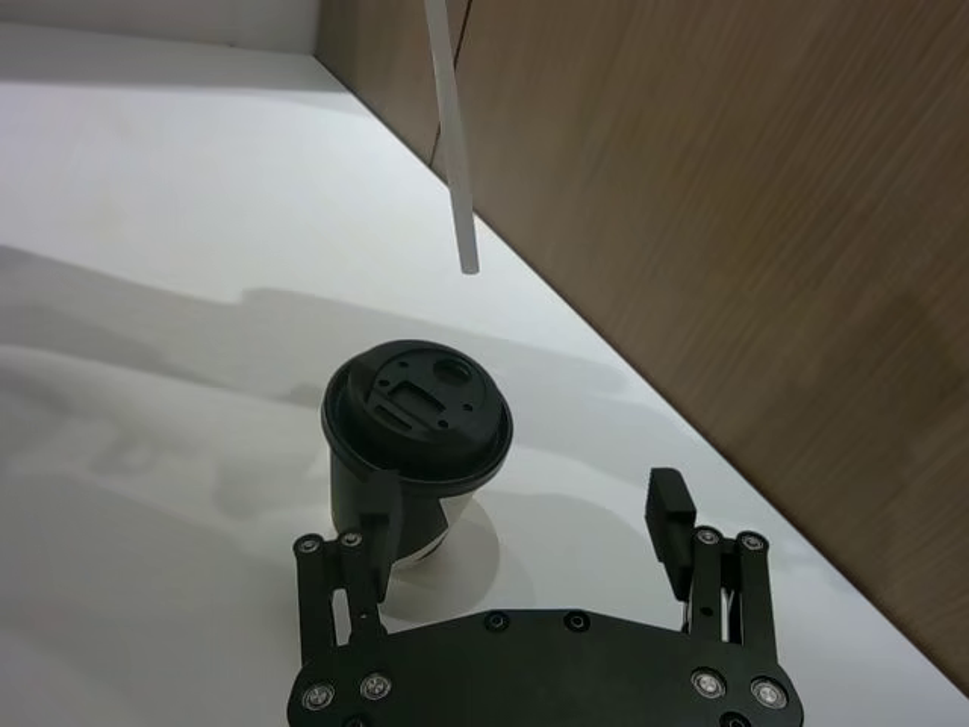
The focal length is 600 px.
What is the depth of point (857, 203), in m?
0.351
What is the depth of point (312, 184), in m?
0.577
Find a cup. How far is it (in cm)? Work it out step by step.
Location: (412, 409)
Opposite edges: (329, 385), (469, 496)
Size in pixels = sqrt((469 - 329)**2 + (496 - 385)**2) = 179 px
Physical size ~ 7.8 cm
Distance from the camera = focal length * physical size / size in pixels = 600 * 7.8 / 179 = 26.1 cm
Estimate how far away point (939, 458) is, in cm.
34.4
